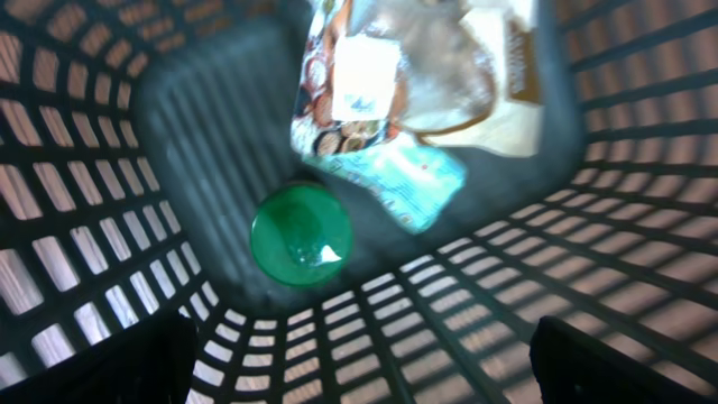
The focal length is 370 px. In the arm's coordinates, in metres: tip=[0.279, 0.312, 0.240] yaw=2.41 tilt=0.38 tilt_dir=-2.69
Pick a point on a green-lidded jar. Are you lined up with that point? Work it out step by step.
Green-lidded jar: at (303, 240)
Where the gripper would land: (325, 233)
Gap right in the picture ~ -0.013 m
Gap up in the picture ~ -0.005 m
Picture right, in the arm's axes = (cos(yaw), sin(yaw)) = (cos(2.41), sin(2.41)) = (-0.744, 0.668)
Picture up, in the arm's axes = (-sin(yaw), cos(yaw)) = (-0.668, -0.744)
Move = gap right * picture right + gap up * picture up = -0.013 * (-0.744, 0.668) + (-0.005) * (-0.668, -0.744) = (0.013, -0.005) m
Goal = tip + move = (0.279, 0.312) + (0.013, -0.005) = (0.292, 0.307) m
Length of the move = sqrt(0.013**2 + (-0.005)**2) = 0.014 m
Lined up (within 0.02 m)? 0.014 < 0.02, so yes
